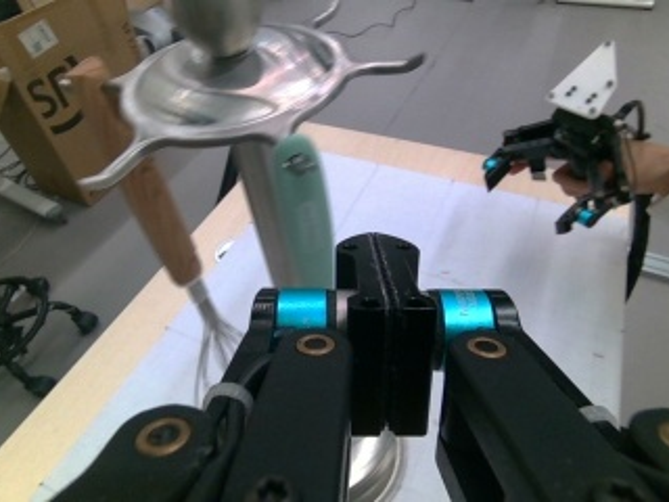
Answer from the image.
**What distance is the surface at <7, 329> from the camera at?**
The surface at <7, 329> is at a depth of 121.3cm.

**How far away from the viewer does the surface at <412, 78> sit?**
The camera is separated from the surface at <412, 78> by 215.8cm.

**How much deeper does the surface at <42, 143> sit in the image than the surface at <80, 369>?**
Taking the surface at <80, 369> as the reference, the surface at <42, 143> is farther away by 97.5cm.

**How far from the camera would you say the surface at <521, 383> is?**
The depth of the surface at <521, 383> is 6.3cm.

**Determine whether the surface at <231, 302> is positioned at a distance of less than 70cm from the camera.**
yep

